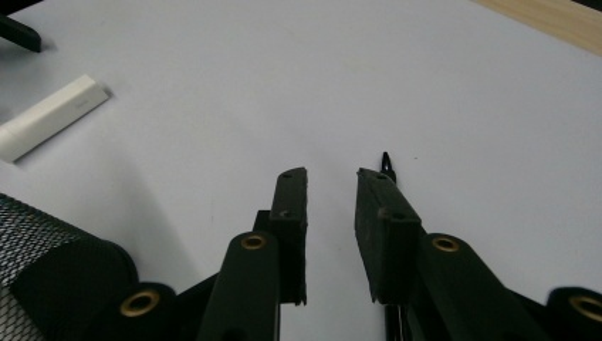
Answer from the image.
[INFO] the slim black plastic pen seen at (385, 158) distance to camera (mm): 208
[INFO] the spot at pixel (277, 152) depth (from camera) (mm): 225
[INFO] the spot at pixel (518, 98) vs the spot at pixel (388, 240) closest: spot at pixel (388, 240)
[INFO] measured depth of the spot at pixel (545, 165) (mm): 201
[INFO] far object the spot at pixel (323, 191) vs the spot at pixel (318, 277): spot at pixel (323, 191)
[INFO] measured depth of the spot at pixel (379, 54) (mm): 268
